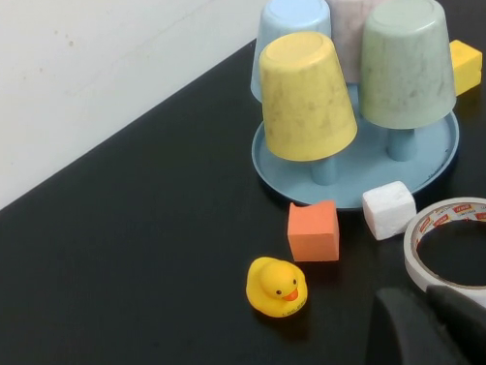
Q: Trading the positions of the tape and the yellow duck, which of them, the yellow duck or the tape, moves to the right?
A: the yellow duck
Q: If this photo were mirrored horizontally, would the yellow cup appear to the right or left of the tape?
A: right
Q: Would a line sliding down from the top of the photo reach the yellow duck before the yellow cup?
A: no
